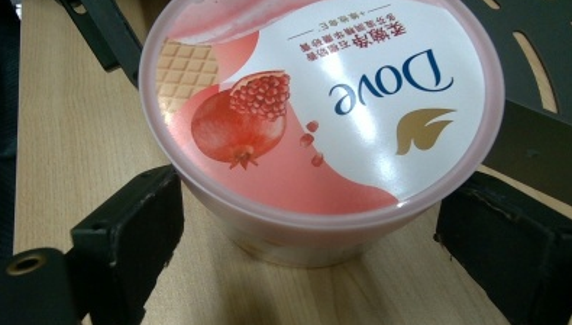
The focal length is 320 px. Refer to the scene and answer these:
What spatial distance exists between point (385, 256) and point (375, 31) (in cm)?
9.3

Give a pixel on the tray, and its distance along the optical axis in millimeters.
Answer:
(537, 80), 180 millimeters

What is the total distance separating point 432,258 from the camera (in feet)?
0.438

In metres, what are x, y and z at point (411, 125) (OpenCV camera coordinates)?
(0.027, -0.008, 0.068)

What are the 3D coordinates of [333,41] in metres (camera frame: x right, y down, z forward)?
(0.012, -0.029, 0.077)

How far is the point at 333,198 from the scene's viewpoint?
0.201 feet

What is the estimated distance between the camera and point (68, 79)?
0.173 metres

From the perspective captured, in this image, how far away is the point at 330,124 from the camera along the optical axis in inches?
2.66

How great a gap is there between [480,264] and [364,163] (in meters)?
0.042

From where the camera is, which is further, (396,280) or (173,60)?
(396,280)

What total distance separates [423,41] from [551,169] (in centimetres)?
10.2

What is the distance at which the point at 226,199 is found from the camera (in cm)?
6.1

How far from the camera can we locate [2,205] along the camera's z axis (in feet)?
0.537

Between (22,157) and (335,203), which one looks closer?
(335,203)

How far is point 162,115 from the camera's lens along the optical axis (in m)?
0.069

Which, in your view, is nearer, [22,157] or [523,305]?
[523,305]

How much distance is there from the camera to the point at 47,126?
0.159 meters

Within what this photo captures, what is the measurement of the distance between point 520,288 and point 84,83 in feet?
0.675

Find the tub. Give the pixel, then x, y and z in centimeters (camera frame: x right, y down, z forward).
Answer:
(320, 116), at (0.7, -1.0, 6.8)
